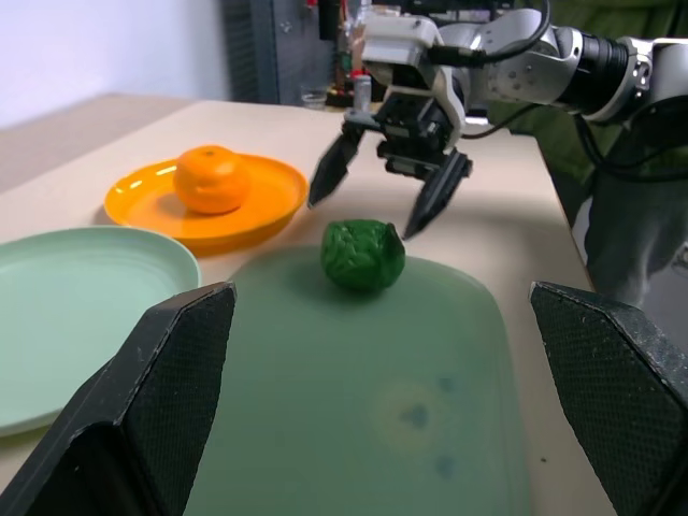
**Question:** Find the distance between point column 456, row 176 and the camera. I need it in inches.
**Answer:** I'd estimate 11.8 in.

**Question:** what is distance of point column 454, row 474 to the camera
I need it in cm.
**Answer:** About 20.4 cm.

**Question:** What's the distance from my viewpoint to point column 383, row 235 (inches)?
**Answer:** Depth: 11.9 in.

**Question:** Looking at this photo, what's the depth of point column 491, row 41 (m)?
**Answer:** I'd estimate 0.315 m.

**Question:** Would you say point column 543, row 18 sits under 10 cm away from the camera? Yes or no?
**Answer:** no

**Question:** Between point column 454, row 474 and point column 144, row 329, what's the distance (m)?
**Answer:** Somewhere around 0.185 m.

